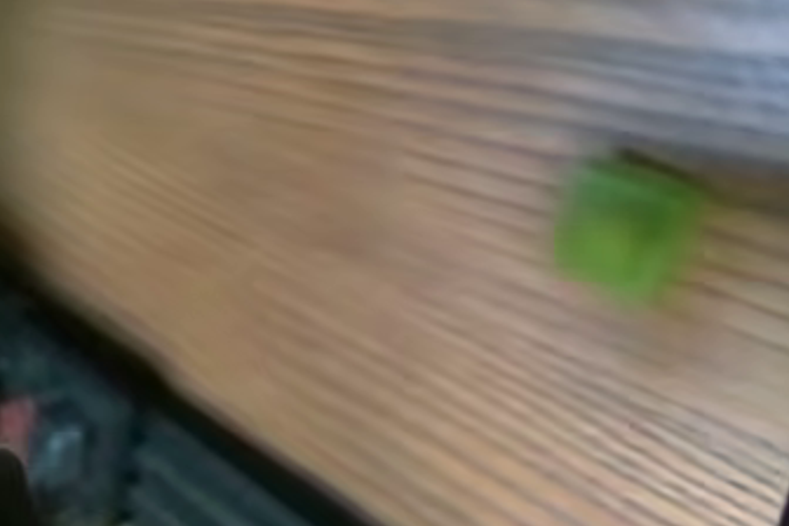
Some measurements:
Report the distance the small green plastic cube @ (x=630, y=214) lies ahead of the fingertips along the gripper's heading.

9.8 centimetres

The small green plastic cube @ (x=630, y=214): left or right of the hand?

Right

